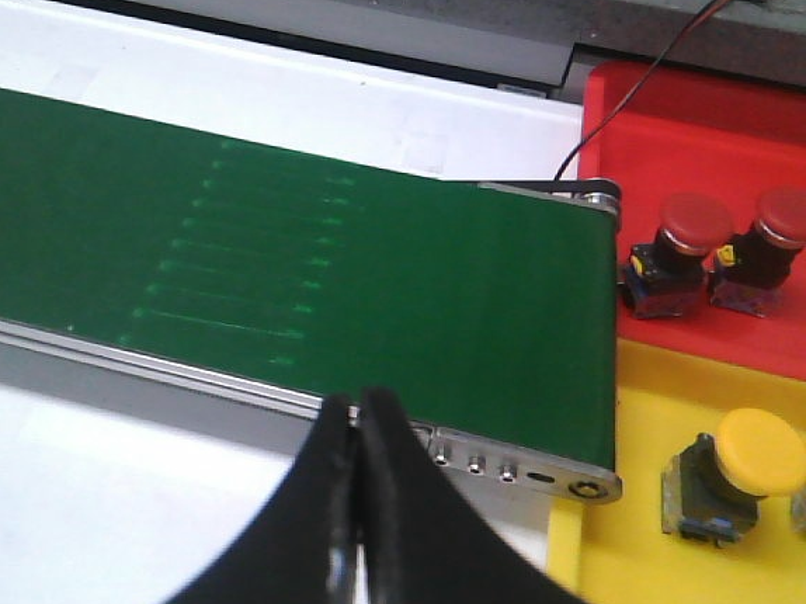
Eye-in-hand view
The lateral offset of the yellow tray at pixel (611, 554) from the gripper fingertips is 12.0 centimetres right.
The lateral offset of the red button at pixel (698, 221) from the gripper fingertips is 17.8 centimetres right.
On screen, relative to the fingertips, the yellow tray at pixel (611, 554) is lower.
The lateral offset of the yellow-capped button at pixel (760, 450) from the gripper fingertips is 16.5 centimetres right.
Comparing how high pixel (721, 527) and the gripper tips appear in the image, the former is lower.
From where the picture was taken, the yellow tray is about 33.5 centimetres away.
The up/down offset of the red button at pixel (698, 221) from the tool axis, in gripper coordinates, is 4.0 centimetres down.
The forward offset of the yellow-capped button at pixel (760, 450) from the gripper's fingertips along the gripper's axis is 14.7 centimetres.
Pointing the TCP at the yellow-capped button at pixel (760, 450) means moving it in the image down.
